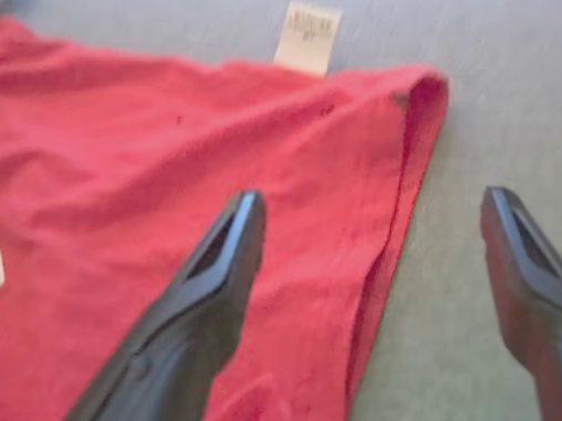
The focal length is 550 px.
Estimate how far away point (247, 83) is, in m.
0.26
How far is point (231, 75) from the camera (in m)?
0.27
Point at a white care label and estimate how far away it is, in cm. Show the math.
Location: (311, 22)
Edges: (299, 71), (315, 6)
Span in the image = sqrt((315 - 299)^2 + (71 - 6)^2) = 67 px
Physical span ≈ 3.5 cm
Depth = focal length * physical span / span in the image = 550 * 3.5 / 67 = 28.7 cm
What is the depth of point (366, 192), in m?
0.22
